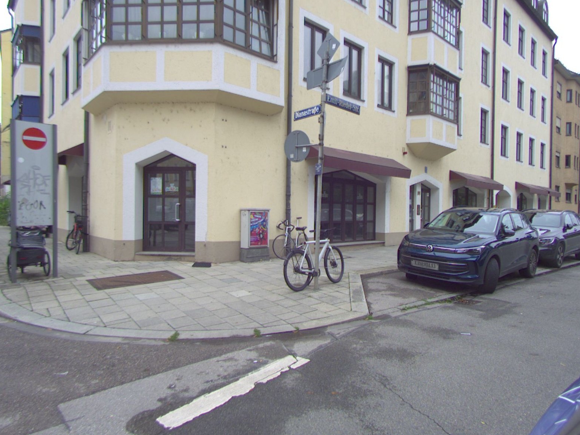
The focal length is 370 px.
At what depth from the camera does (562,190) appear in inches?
1140

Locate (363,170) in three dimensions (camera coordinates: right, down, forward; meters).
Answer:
(2.31, -1.44, 11.81)

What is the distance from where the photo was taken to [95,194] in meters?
10.4

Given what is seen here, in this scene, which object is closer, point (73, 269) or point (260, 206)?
point (73, 269)

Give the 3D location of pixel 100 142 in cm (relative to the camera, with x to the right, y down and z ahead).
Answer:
(-531, -200, 1006)

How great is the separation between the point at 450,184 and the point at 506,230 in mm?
10542

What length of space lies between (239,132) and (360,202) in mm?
5963

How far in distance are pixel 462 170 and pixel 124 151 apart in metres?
16.2

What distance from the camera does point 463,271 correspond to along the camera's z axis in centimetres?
717

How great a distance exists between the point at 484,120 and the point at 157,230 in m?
18.7

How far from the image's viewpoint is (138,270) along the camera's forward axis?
770 centimetres

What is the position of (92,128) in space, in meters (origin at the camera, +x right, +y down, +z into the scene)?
(-5.84, -2.53, 10.64)

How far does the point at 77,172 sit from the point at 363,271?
34.5ft

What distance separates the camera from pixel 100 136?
1009 centimetres

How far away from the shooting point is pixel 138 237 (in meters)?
9.26

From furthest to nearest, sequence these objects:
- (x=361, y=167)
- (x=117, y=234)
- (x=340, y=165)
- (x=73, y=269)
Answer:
1. (x=361, y=167)
2. (x=340, y=165)
3. (x=117, y=234)
4. (x=73, y=269)

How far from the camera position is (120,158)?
9.07m

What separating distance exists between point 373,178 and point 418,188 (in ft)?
11.2

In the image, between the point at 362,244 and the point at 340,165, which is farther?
the point at 362,244

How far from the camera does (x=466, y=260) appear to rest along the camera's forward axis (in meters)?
7.20

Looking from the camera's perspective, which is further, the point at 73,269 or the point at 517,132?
the point at 517,132

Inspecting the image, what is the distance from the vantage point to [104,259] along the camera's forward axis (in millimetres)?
9296

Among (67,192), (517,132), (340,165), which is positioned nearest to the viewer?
(340,165)
